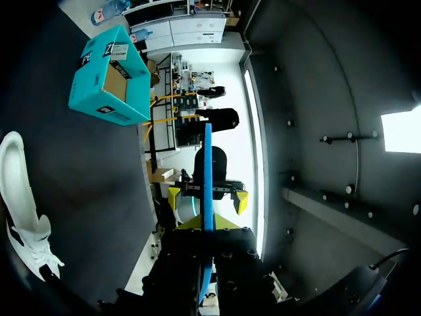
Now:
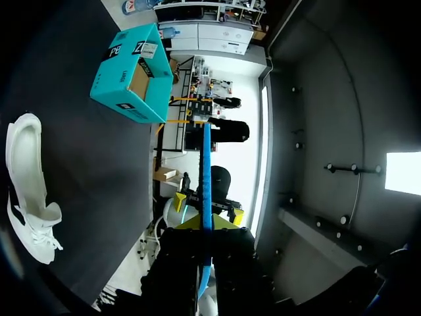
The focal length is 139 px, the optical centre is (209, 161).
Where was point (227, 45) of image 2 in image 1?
[202, 36]
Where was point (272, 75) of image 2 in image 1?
[252, 58]
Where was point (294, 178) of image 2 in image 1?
[292, 156]
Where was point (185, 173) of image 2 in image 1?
[183, 170]
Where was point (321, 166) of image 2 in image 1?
[316, 140]
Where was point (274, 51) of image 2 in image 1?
[250, 34]
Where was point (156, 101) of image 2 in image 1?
[137, 101]
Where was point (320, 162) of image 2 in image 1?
[315, 135]
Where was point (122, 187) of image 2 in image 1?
[118, 194]
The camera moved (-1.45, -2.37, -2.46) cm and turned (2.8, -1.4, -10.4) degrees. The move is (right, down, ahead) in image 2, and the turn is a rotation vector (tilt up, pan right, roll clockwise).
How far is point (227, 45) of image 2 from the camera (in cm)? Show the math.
Match in image 1: (202, 36)
Lens distortion: too large to triangulate
Depth ≈ 225.1 cm
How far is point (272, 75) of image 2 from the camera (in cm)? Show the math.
Match in image 1: (252, 58)
Lens distortion: too large to triangulate
Depth ≈ 292.5 cm
